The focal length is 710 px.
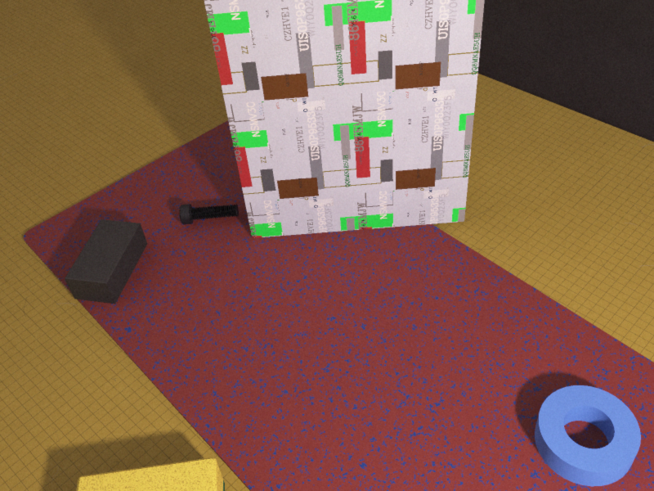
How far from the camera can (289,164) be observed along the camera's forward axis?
1.916ft

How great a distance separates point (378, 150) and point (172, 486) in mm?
298

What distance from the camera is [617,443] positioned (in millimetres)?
457

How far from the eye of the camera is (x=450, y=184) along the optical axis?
1.990 feet

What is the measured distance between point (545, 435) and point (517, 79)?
2.030 ft

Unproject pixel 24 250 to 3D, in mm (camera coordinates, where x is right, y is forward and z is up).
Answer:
(-280, 657, -5)

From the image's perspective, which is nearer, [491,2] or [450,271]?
[450,271]

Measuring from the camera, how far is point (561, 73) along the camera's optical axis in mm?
908

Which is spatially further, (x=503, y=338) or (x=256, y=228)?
(x=256, y=228)

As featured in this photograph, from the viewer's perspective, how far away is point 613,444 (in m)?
0.457

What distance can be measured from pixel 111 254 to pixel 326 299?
0.187 m

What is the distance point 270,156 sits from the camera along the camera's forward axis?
57.8 centimetres

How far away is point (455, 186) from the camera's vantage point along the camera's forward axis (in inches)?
23.94

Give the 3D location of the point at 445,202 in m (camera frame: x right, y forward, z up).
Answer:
(0.104, 0.621, 0.038)

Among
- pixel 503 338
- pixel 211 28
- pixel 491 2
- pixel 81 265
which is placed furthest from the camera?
pixel 491 2

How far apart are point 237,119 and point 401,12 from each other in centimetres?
14.9

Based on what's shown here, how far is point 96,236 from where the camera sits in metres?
0.618

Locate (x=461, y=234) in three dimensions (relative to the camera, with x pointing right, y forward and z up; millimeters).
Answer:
(120, 632, 10)

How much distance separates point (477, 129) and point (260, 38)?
31.1 cm

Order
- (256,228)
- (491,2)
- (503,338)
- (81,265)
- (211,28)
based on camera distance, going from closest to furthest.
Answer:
1. (211,28)
2. (503,338)
3. (81,265)
4. (256,228)
5. (491,2)

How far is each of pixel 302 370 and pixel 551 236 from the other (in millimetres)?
253

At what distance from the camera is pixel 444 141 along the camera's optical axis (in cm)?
57.4

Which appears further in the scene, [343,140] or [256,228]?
[256,228]
